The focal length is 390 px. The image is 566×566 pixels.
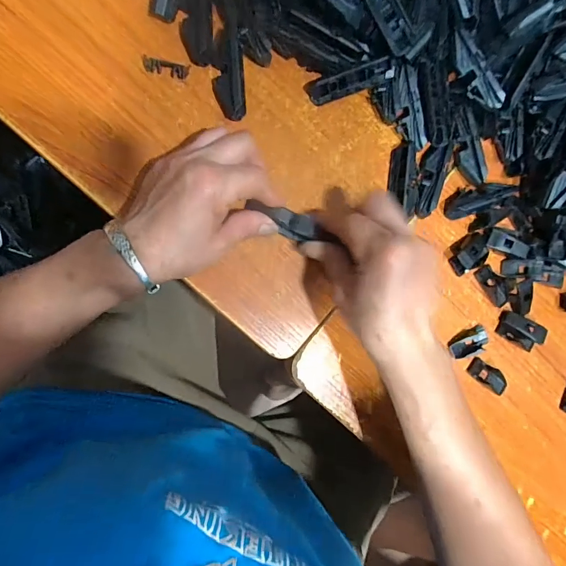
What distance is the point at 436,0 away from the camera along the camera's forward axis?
0.331 metres

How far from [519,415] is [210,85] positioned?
16.60 inches

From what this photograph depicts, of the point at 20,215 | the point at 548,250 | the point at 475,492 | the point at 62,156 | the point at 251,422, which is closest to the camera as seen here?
the point at 475,492

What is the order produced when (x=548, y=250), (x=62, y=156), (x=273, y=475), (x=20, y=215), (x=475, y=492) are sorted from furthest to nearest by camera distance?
(x=20, y=215)
(x=548, y=250)
(x=273, y=475)
(x=62, y=156)
(x=475, y=492)

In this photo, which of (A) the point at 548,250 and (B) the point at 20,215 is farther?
(B) the point at 20,215

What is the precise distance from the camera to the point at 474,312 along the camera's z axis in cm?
37.6

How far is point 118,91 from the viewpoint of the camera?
31.6 centimetres

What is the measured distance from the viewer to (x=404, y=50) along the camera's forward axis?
1.072 feet

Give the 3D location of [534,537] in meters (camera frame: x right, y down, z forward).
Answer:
(0.173, 0.176, 0.270)

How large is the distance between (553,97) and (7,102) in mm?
460

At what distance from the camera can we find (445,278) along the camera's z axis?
0.368 meters

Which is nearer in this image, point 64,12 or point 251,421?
point 64,12

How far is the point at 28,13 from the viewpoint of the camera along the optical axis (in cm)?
30.9

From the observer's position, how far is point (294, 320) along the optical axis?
336 millimetres

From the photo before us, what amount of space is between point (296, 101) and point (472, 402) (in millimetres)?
322

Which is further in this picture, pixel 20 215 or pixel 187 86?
pixel 20 215

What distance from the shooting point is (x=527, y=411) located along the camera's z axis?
1.279 feet

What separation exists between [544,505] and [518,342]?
0.547 ft

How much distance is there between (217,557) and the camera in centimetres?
20.3

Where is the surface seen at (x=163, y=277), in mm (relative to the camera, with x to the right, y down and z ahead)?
(-82, -4, 269)

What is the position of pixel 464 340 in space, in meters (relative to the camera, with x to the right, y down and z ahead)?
(0.173, 0.055, 0.373)

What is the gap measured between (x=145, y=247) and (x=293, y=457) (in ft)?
0.966

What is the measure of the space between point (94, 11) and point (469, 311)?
41.5 cm
